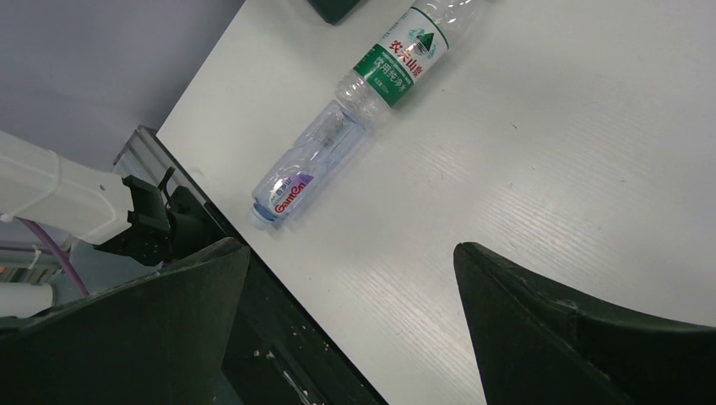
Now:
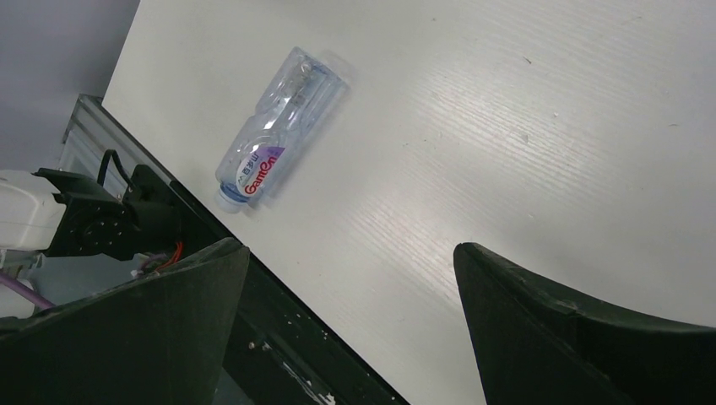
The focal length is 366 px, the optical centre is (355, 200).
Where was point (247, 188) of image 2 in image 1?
[277, 207]
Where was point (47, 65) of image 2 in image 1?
[121, 98]
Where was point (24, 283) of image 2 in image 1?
[46, 286]
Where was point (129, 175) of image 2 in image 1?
[170, 194]
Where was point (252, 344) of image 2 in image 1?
[256, 352]
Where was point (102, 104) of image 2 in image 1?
[156, 134]
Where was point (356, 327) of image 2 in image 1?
[356, 340]
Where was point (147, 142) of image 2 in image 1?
[190, 168]
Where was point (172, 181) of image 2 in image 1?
[207, 203]
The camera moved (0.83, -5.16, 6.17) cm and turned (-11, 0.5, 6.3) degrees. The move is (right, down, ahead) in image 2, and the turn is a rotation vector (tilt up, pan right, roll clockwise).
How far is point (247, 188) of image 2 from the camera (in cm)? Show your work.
In image 1: (277, 207)
Lens distortion: small
With the camera's turn undone = (277, 207) rotated by (11, -0.5, -6.3) degrees = (270, 145)
Shift in y = 145 - 188 = -43 px
Pixels from centre = 145 - 200 = -55 px
Depth = (focal length × move down - pixels from centre × move ahead) / shift = (366 × (-5.16) - (-55) × 6.17) / (-43) = (-1888.56 - (-339.35)) / (-43) = -1549.21 / (-43) = 36.0 cm
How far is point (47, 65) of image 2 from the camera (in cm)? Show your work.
In image 1: (121, 98)
Lens distortion: small
With the camera's turn undone = (121, 98) rotated by (11, -0.5, -6.3) degrees = (85, 46)
Shift in x = 85 - 47 = 38 px
Pixels from centre = 85 - 355 = -270 px
Depth = (focal length × move right - pixels from centre × move ahead) / shift = (366 × 0.83 - (-270) × 6.17) / 38 = (303.78 - (-1665.9)) / 38 = 1969.68 / 38 = 51.8 cm
